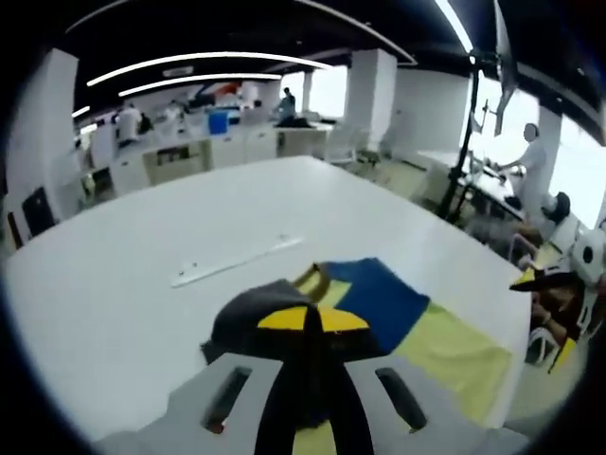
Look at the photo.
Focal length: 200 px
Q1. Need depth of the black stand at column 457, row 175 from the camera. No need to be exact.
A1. 64 cm

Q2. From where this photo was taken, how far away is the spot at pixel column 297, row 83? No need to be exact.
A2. 506 cm

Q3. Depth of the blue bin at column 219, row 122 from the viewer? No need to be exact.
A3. 186 cm

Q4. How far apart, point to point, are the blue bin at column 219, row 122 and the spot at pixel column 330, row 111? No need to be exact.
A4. 375 cm

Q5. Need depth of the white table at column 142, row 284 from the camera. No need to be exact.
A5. 27 cm

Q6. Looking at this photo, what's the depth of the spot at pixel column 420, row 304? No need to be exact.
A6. 29 cm

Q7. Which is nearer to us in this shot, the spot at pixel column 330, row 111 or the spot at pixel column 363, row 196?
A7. The spot at pixel column 363, row 196

